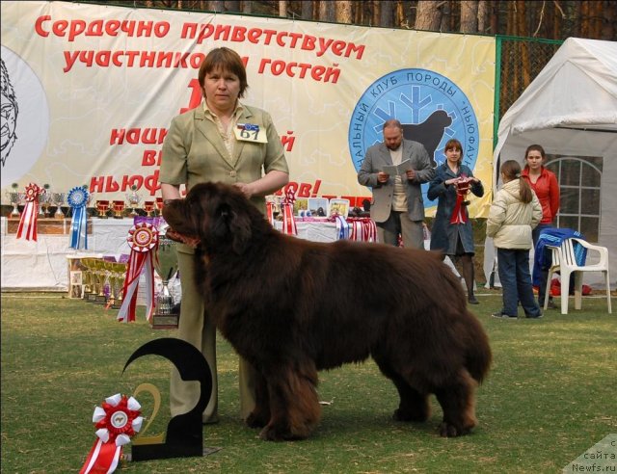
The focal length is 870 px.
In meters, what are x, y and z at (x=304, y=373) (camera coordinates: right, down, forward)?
(-0.02, 0.69, 4.37)

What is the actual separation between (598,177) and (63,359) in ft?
32.9

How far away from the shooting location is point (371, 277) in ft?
14.7

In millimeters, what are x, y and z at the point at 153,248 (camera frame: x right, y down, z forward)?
(-1684, 121, 9453)

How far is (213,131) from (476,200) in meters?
9.69

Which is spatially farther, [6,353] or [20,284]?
[20,284]

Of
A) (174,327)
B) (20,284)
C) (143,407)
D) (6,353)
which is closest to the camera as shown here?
(143,407)

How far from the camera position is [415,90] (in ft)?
45.9

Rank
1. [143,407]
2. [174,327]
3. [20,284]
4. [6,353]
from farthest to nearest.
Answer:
[20,284] → [174,327] → [6,353] → [143,407]

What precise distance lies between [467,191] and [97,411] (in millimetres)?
7791

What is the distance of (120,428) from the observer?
12.8 feet

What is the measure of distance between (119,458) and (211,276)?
1.00 m

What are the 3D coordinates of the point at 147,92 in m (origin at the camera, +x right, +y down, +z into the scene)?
(-2.43, -2.18, 13.05)

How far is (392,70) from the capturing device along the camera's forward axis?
1392 cm

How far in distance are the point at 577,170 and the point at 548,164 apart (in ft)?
1.67

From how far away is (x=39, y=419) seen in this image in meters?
4.82

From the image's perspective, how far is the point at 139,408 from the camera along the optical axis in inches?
157

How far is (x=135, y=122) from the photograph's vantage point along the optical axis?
511 inches

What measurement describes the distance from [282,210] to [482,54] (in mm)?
4599

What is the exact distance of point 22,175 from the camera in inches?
494

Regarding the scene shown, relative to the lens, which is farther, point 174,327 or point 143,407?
point 174,327

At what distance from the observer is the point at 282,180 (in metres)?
4.91

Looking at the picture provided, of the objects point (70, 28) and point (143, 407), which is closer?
point (143, 407)
